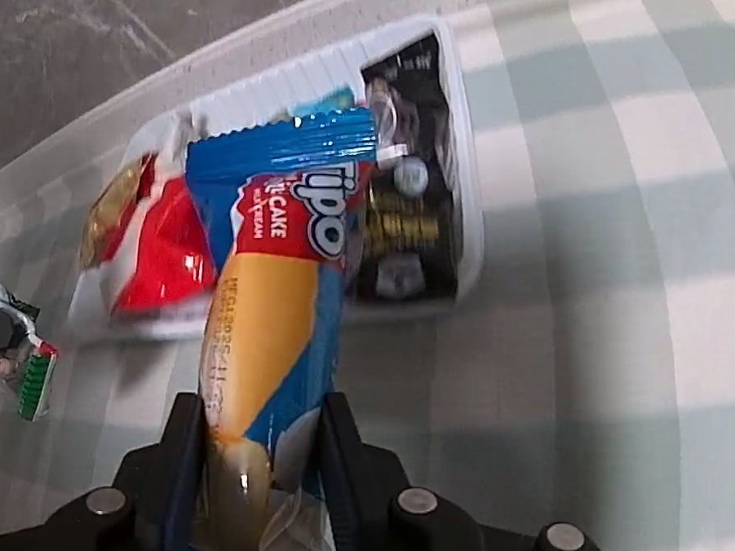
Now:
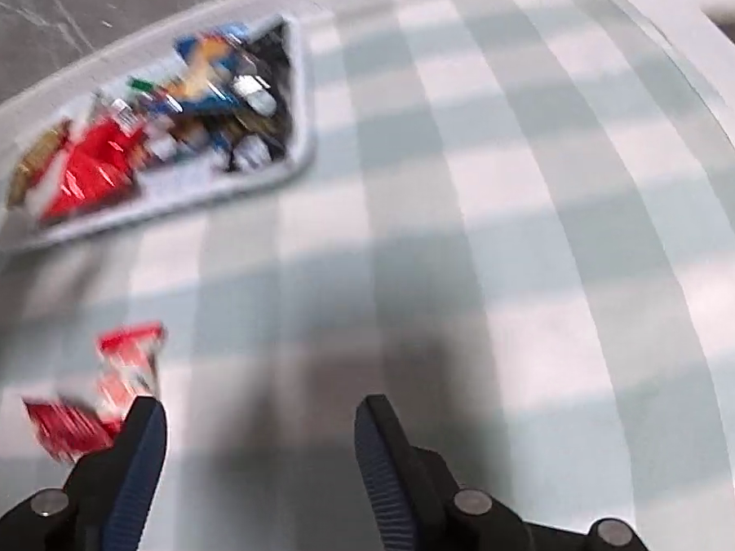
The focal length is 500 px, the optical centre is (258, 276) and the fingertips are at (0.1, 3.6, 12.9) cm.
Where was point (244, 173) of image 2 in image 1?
[389, 301]
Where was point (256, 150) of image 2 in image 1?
[408, 273]
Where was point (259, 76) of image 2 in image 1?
[409, 137]
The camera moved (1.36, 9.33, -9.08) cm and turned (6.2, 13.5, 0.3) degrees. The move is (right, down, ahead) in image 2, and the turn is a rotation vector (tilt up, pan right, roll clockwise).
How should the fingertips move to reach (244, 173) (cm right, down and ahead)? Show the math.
In image 1: (389, 301)
Lens distortion: small
Corrected for the turn = (389, 301) rotated by (-6.2, -13.5, -0.3) degrees = (269, 354)
Shift in y = 354 - 173 = 181 px
Pixels from centre = 354 - 276 = 78 px
Depth = (focal length * move down - pixels from centre * move ahead) / shift = (500 * 9.33 - 78 * (-9.08)) / 181 = (4665 - (-708.24)) / 181 = 5373.24 / 181 = 29.7 cm
Right of the camera = (x - centre x) * depth / focal length = (244 - 258) * 29.7 / 500 = -0.8 cm
Down from the camera = (y - centre y) * depth / focal length = (173 - 276) * 29.7 / 500 = -6.1 cm
From the fingertips = (right, down, depth) - fingertips = (-0.8, -6.1, 29.7) - (0.1, 3.6, 12.9) = (-0.9, -9.7, 16.8) cm
Is that point where the fingertips would close? no
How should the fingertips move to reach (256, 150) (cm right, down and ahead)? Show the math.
In image 1: (408, 273)
Lens distortion: small
Corrected for the turn = (408, 273) rotated by (-6.2, -13.5, -0.3) degrees = (286, 326)
Shift in y = 326 - 150 = 176 px
Pixels from centre = 326 - 276 = 50 px
Depth = (focal length * move down - pixels from centre * move ahead) / shift = (500 * 9.33 - 50 * (-9.08)) / 176 = (4665 - (-454)) / 176 = 5119 / 176 = 29.1 cm
Right of the camera ~ -0.1 cm
Down from the camera ~ -7.5 cm
From the fingertips = (right, down, depth) - fingertips = (-0.1, -7.5, 29.1) - (0.1, 3.6, 12.9) = (-0.2, -11.1, 16.2) cm
Is that point where the fingertips would close? no
